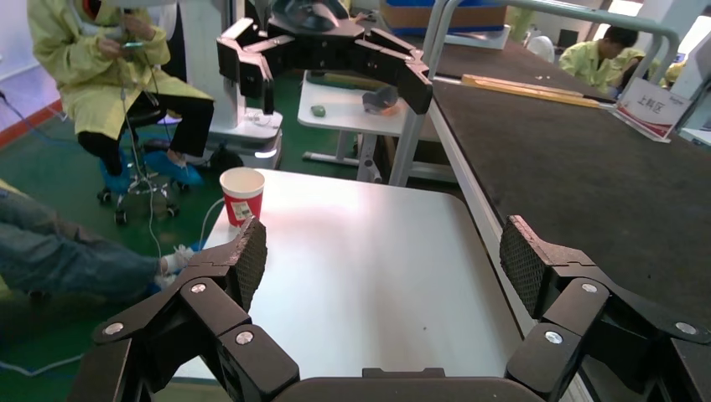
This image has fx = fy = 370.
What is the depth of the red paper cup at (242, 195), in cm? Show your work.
Actual span ≈ 7.7 cm
Opposite edges: (224, 200), (262, 191)
Span in the image = √((262 - 224)² + (200 - 191)²) = 39 px
Depth = focal length · actual span / span in the image = 370 · 7.7 / 39 = 73.1 cm
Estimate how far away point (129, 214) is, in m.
1.890
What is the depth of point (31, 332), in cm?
137.0
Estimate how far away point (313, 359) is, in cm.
55.1
